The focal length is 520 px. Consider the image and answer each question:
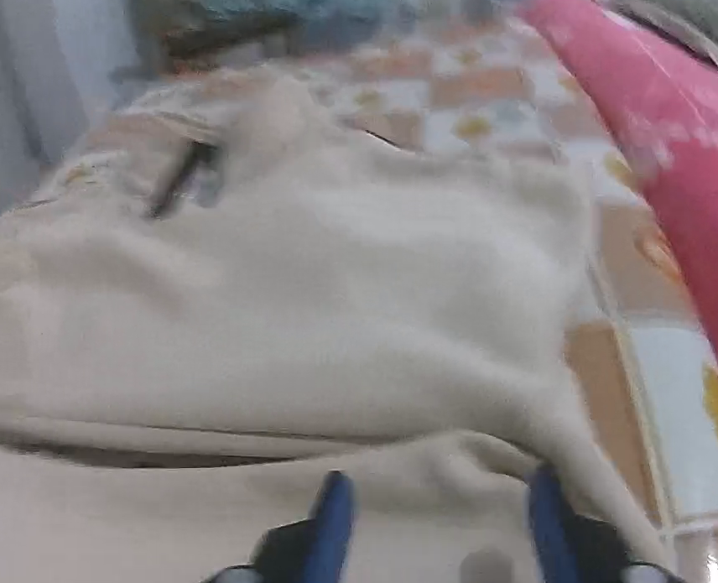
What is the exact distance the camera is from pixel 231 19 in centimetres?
162.6

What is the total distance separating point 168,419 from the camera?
0.188 meters

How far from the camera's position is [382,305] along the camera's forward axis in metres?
0.212

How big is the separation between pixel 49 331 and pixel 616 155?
37.6 centimetres

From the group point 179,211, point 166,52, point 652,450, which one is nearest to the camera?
point 652,450

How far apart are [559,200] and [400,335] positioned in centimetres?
13.1

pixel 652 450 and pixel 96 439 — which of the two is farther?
pixel 96 439

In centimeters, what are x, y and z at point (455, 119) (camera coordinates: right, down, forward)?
(7.7, -14.7, 41.8)

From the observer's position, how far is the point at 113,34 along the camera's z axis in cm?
173.3

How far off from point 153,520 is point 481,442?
0.121 m

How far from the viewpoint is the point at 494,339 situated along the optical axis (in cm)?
17.9

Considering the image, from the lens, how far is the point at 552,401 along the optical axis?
0.151 metres

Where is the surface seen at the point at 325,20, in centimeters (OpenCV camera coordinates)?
(-17.1, -110.1, 189.8)

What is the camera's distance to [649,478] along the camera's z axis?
140 mm

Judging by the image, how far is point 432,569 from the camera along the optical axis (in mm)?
139

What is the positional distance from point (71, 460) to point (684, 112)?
44.4 centimetres

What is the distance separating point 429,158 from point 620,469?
0.710 feet

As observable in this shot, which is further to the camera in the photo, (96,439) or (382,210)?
(382,210)

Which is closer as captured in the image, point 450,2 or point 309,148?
point 309,148

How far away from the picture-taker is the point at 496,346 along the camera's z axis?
0.579 ft

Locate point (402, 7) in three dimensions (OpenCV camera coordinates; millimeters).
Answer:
(131, -1149, 1854)

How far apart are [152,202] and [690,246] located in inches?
13.49

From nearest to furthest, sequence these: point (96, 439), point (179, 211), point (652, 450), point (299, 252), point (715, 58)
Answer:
point (652, 450)
point (96, 439)
point (299, 252)
point (179, 211)
point (715, 58)
